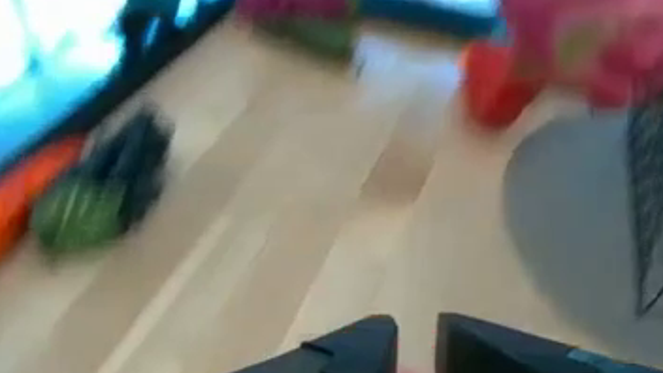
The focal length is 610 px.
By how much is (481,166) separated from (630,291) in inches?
6.70

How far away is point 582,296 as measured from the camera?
43.8 cm

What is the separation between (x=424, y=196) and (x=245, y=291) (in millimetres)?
178

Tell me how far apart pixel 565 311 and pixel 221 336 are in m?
0.24

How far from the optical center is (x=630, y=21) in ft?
0.85

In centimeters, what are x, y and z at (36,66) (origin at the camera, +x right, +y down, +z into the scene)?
(-112.4, -45.2, 242.5)

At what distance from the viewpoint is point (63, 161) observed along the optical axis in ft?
1.57

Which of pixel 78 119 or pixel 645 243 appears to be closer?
pixel 645 243

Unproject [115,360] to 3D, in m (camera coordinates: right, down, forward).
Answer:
(-0.134, 0.109, 0.377)

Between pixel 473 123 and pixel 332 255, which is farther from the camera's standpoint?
pixel 473 123

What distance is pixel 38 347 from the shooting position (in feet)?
1.25

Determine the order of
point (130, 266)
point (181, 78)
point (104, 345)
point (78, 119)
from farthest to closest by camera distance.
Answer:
point (181, 78)
point (78, 119)
point (130, 266)
point (104, 345)

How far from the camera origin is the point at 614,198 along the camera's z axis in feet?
1.73

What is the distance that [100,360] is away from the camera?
0.38 meters

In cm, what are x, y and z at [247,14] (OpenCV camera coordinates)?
(-9.5, -19.7, 72.7)

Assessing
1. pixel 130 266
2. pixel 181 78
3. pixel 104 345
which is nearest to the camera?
pixel 104 345

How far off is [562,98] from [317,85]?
10.42 inches

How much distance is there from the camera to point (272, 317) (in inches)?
16.13

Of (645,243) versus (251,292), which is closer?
(251,292)

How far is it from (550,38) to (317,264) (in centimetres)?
23.8

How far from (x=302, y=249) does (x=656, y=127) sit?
378 millimetres

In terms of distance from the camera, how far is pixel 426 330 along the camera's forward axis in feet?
1.34

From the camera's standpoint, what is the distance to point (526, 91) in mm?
569
